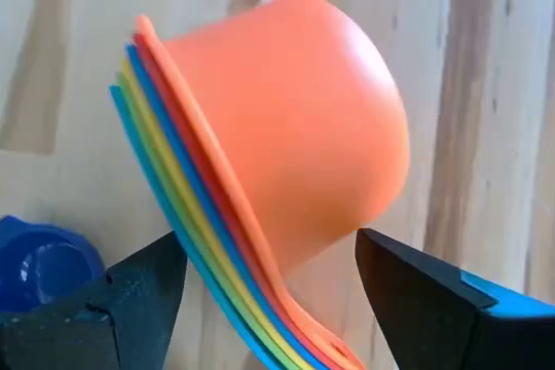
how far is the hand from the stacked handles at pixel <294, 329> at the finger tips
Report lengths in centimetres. ~2.9 centimetres
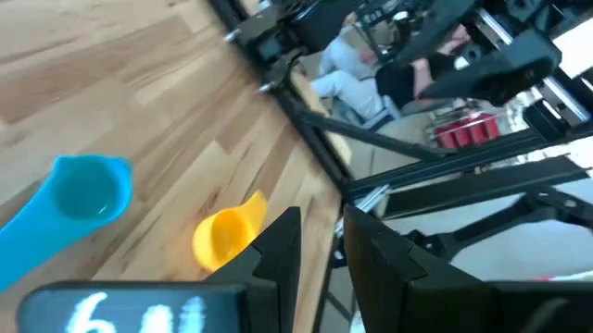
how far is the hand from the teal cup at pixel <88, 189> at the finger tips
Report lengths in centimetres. ~24.3 centimetres
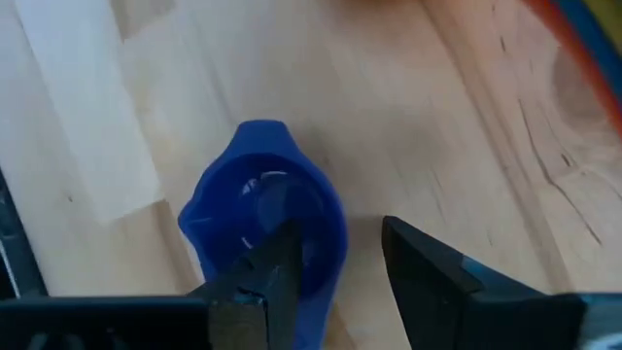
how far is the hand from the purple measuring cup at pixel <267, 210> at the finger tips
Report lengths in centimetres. ~3.0 centimetres
